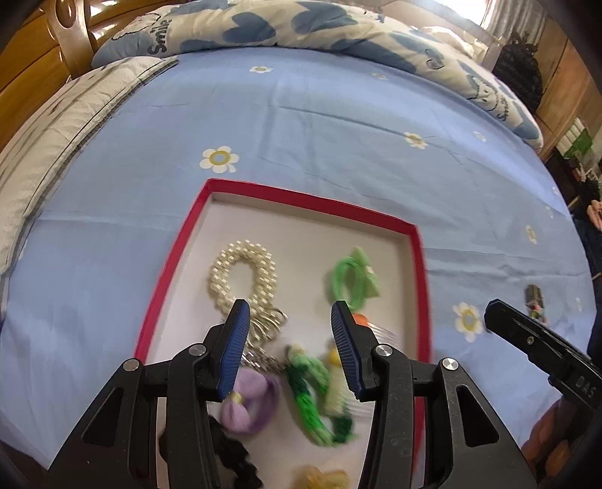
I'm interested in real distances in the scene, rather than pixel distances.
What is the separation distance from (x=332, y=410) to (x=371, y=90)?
1.826ft

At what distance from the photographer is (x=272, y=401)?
13.6 centimetres

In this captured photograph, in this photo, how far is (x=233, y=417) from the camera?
0.412ft

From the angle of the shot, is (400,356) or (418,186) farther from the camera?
(418,186)

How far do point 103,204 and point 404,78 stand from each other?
0.791 m

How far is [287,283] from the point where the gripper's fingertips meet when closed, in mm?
61

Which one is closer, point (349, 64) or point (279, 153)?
point (279, 153)

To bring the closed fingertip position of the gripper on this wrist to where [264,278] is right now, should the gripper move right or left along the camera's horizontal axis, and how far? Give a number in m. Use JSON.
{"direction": "left", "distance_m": 0.021}

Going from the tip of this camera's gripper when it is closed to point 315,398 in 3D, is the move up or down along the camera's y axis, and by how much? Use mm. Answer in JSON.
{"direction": "down", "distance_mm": 72}

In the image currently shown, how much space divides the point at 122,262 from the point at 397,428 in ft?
0.763

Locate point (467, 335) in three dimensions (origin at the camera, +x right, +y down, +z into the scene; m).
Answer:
(0.187, 0.093, 0.181)

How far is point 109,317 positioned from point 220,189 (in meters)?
0.162

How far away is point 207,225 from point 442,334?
0.252 metres

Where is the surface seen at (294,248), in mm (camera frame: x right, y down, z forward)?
(3, 1, 207)

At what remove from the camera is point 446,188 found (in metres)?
0.283

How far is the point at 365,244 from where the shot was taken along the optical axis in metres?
0.220

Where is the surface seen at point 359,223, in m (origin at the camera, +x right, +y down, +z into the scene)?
(0.068, -0.024, 0.223)

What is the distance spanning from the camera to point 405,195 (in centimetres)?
26.1

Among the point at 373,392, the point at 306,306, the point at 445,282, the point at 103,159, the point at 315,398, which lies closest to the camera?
the point at 373,392

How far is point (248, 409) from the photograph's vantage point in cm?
13.0

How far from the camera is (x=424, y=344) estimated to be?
155 millimetres

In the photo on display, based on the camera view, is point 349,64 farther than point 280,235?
Yes

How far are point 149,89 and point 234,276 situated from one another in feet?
1.538

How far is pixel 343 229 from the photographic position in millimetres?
224

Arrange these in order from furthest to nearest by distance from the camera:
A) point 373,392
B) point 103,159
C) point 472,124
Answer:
1. point 472,124
2. point 103,159
3. point 373,392

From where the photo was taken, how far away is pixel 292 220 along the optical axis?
22.2cm

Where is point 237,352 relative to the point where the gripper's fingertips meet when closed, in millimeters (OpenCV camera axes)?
(-22, 10, -40)
